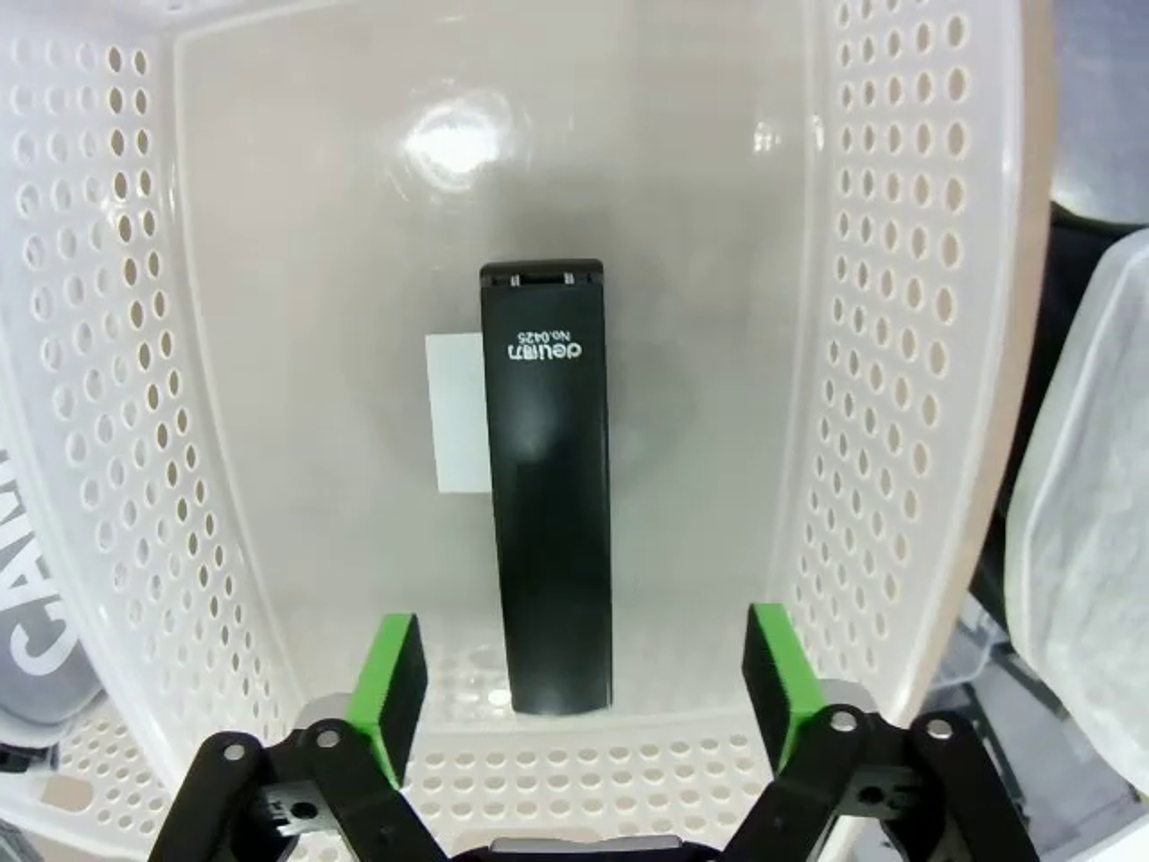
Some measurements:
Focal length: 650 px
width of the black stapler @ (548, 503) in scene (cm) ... 2.7
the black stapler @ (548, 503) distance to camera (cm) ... 15.1
